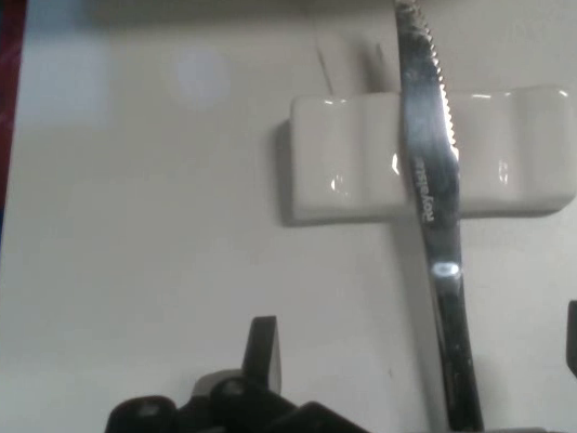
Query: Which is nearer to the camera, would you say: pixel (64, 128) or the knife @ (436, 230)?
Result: The knife @ (436, 230)
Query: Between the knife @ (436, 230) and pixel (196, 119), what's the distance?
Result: Approx. 4.2 in
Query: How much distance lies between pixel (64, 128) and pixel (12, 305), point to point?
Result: Approx. 2.9 in
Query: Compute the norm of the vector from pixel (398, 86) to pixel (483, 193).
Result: Approx. 2.4 in
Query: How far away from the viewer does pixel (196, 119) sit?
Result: Approx. 10.4 in
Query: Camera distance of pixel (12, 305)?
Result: Approx. 9.8 in
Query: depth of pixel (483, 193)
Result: Approx. 9.2 in
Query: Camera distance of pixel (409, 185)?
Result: Approx. 9.3 in
